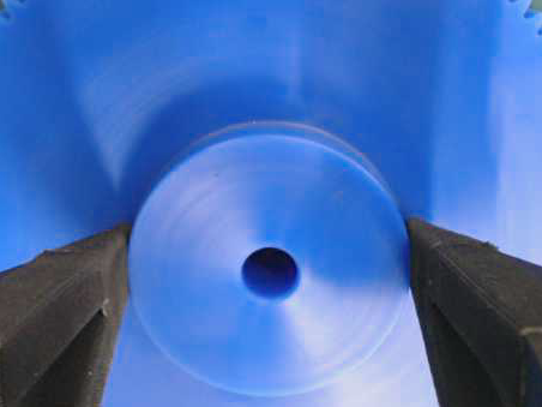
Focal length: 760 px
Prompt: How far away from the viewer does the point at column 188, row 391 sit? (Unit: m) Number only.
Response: 0.189

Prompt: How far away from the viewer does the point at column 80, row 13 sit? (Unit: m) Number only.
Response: 0.163

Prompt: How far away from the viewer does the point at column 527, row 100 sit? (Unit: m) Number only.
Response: 0.170

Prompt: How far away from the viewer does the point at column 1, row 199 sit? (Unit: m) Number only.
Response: 0.176

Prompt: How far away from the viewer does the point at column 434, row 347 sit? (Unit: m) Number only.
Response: 0.143

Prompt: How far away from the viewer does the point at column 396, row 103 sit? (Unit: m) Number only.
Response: 0.170

